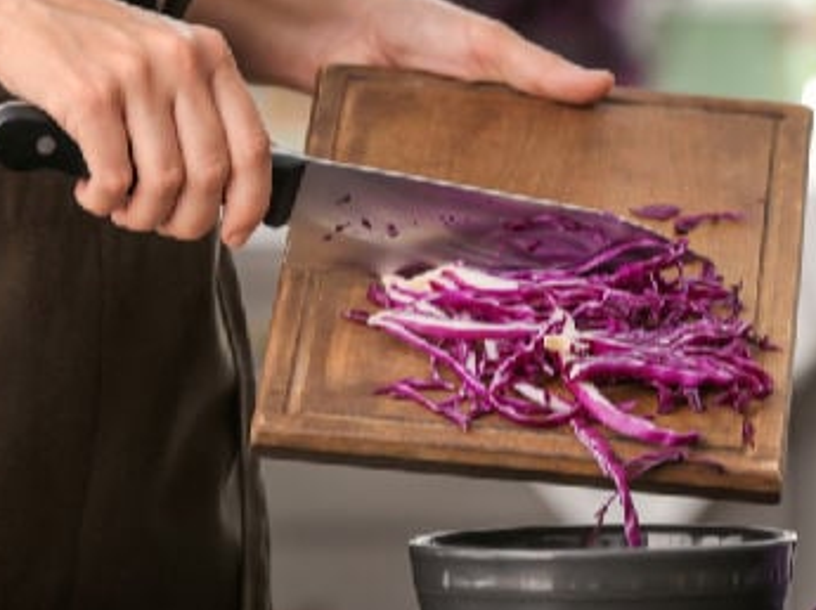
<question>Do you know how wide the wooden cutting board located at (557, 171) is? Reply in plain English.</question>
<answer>I'd put it at 0.26 m.</answer>
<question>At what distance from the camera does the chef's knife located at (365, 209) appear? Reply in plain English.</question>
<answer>That's 1.90 m.</answer>
